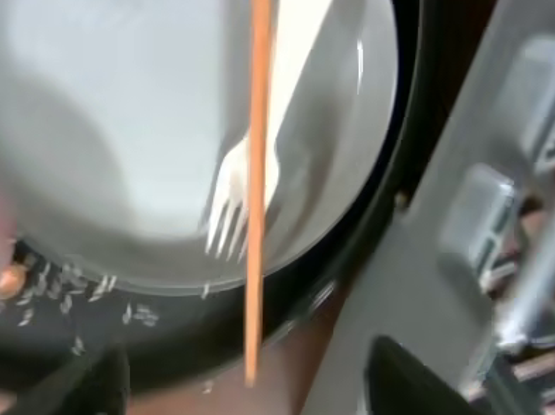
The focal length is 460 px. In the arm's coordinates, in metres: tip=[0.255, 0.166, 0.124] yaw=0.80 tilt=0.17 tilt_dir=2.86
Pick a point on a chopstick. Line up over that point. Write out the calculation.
Chopstick: pixel (257, 148)
Going straight down, the gripper lands at: (259, 202)
Gap right in the image ≈ -0.001 m
Gap up in the image ≈ 0.024 m
Image right, in the arm's axes = (cos(yaw), sin(yaw)) = (cos(0.80), sin(0.80)) = (0.697, 0.717)
Image up, in the arm's axes = (-sin(yaw), cos(yaw)) = (-0.717, 0.697)
Move = gap right × image right + gap up × image up = -0.001 × (0.697, 0.717) + 0.024 × (-0.717, 0.697) = (-0.018, 0.016) m
Goal = tip + move = (0.255, 0.166) + (-0.018, 0.016) = (0.237, 0.182) m
Length of the move = √((-0.018)² + 0.016²) = 0.024 m
Lined up before the move (within 0.02 m)? 0.024 ≥ 0.02, so no
